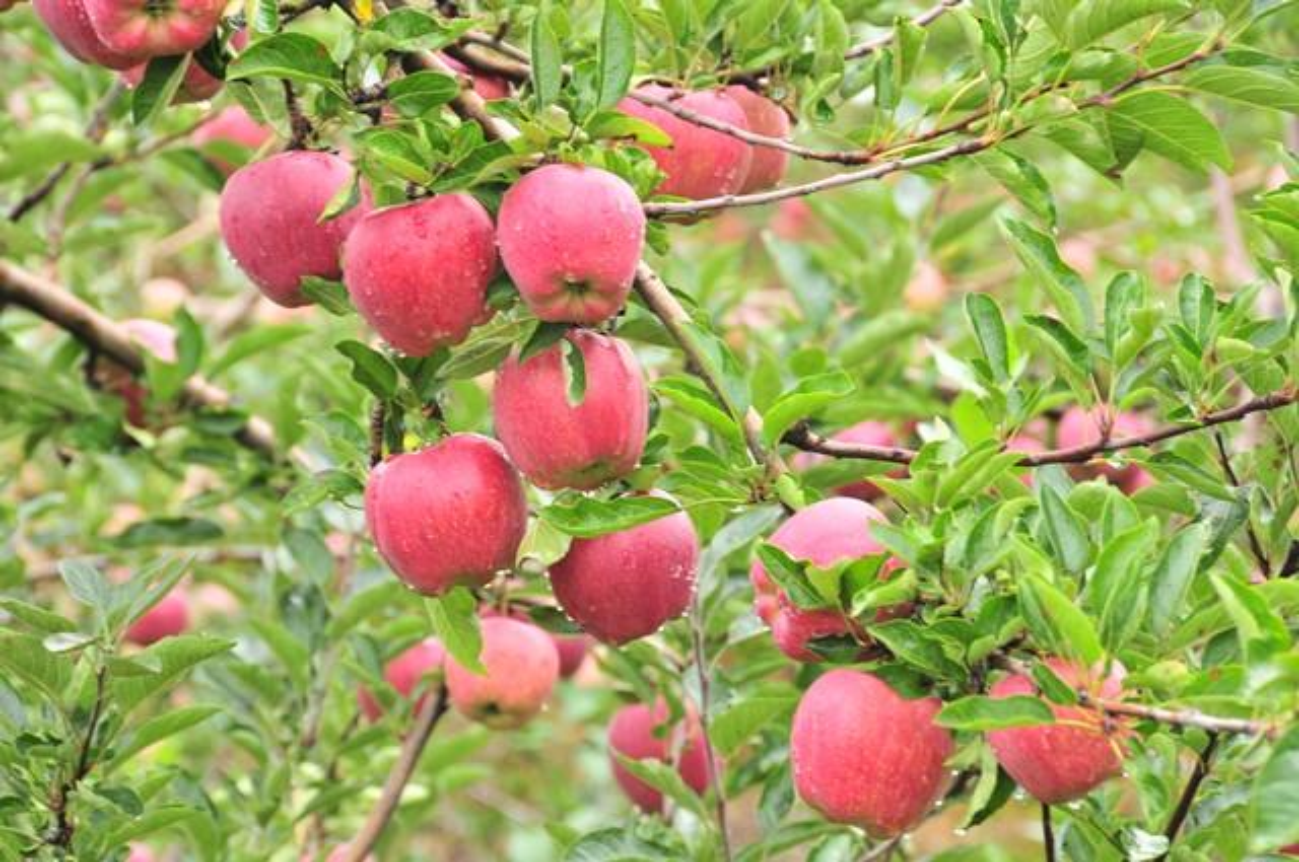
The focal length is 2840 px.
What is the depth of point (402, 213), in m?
1.397
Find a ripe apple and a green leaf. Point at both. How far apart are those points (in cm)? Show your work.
Ripe apple: at (867, 753), depth: about 139.6 cm
Green leaf: at (605, 514), depth: about 143.1 cm
Difference in the image plane: about 17.4 cm
Depth difference = 143.1 - 139.6 = 3.5 cm
Straight-line distance = sqrt(difference in the image plane^2 + depth difference^2) = sqrt(17.4^2 + 3.5^2) = 17.7 cm
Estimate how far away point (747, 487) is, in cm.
147.5
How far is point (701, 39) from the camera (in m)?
1.591
